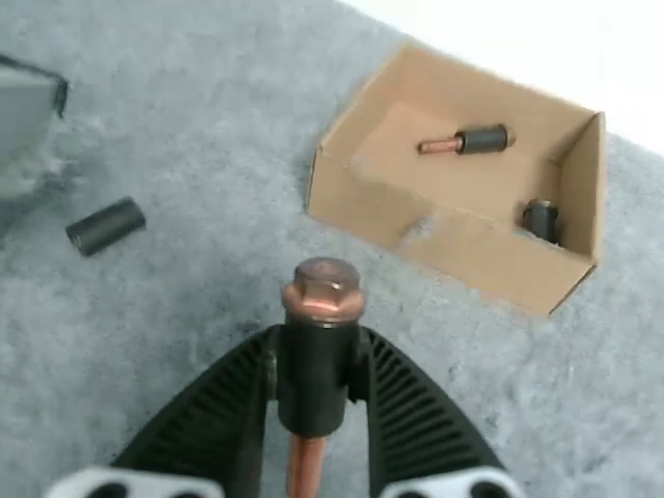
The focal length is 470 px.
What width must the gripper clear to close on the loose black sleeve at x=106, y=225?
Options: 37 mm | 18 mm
18 mm

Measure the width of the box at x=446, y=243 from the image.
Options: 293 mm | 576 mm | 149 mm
149 mm

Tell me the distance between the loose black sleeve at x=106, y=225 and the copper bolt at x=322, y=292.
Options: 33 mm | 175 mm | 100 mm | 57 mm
175 mm

